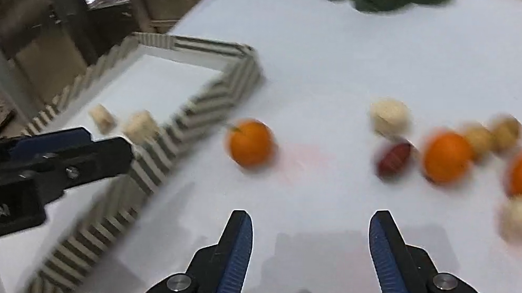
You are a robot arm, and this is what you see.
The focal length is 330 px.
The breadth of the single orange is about 3.2 centimeters.
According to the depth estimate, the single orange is 20.9 centimeters from the camera.
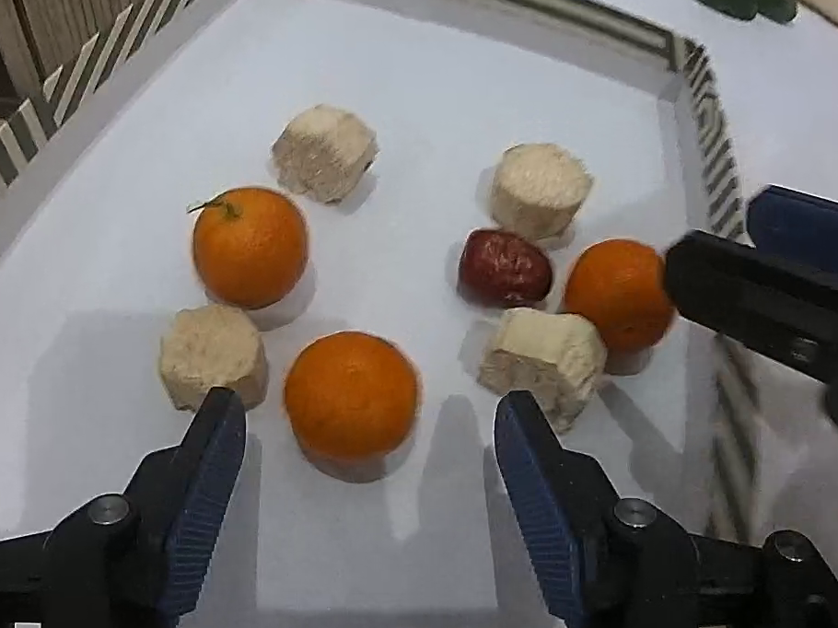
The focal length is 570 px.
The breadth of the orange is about 3.1 centimeters.
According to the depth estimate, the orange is 11.9 centimeters from the camera.
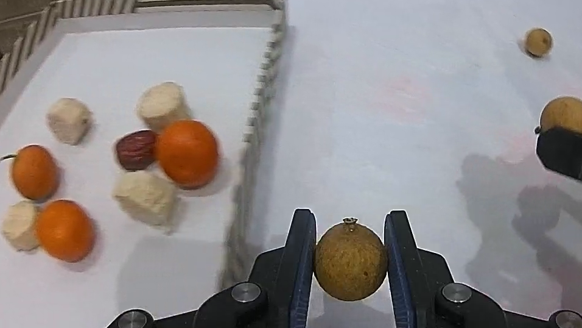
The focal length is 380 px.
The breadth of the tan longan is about 2.4 centimeters.
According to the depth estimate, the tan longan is 10.3 centimeters from the camera.
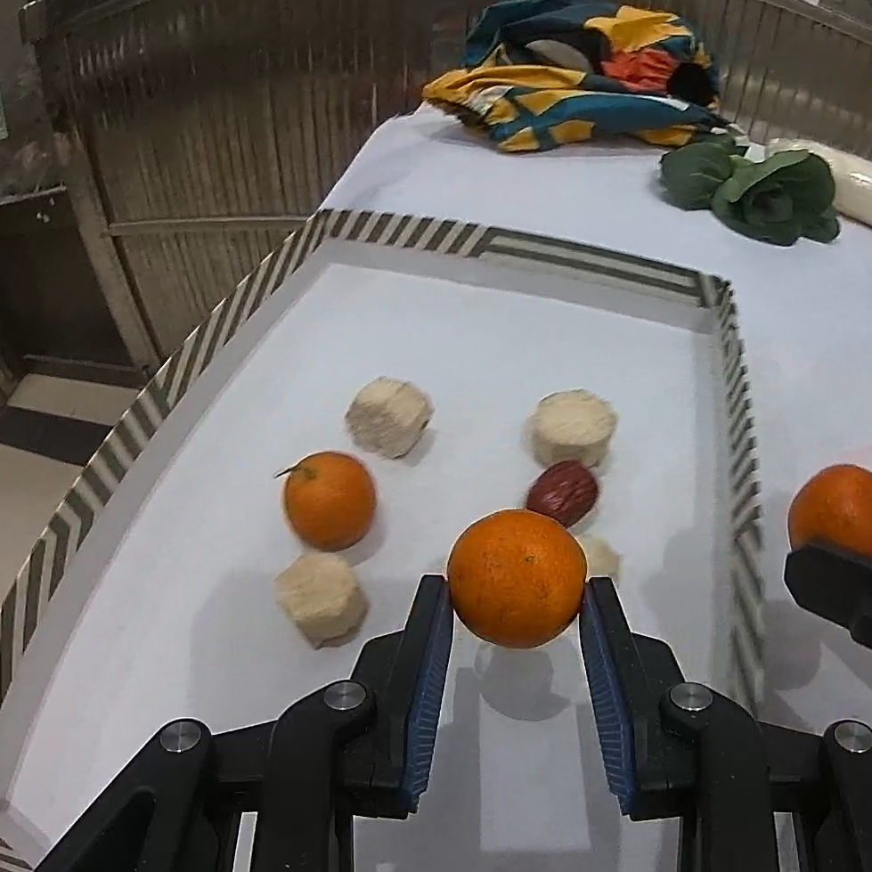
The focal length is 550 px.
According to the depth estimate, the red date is 18.4 centimeters from the camera.
